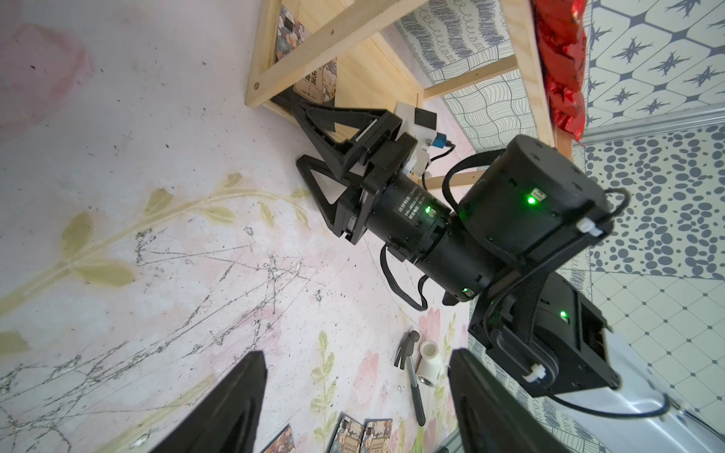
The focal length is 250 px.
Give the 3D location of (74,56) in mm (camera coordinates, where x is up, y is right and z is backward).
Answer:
(94, -173, -155)

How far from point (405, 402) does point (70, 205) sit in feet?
1.600

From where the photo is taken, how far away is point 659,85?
1.721 ft

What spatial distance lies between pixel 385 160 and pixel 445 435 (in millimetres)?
641

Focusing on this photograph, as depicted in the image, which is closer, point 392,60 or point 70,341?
point 70,341

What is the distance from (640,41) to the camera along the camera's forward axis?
0.447 metres

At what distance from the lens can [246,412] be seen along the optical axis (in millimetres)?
81

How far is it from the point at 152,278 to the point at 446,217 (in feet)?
0.732

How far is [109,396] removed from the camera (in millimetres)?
163

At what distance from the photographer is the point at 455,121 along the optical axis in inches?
26.83

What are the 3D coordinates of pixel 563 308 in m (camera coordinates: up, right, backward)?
(-0.061, 0.151, -0.186)

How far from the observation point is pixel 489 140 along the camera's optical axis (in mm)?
790

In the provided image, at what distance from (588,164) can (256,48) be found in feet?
2.771

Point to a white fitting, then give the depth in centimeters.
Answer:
(428, 360), 45.4 centimeters

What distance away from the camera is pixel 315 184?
0.878 feet

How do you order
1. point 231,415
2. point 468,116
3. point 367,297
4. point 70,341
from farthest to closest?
point 468,116, point 367,297, point 70,341, point 231,415

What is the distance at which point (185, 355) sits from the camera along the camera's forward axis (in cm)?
19.5

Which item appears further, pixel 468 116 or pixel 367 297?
pixel 468 116
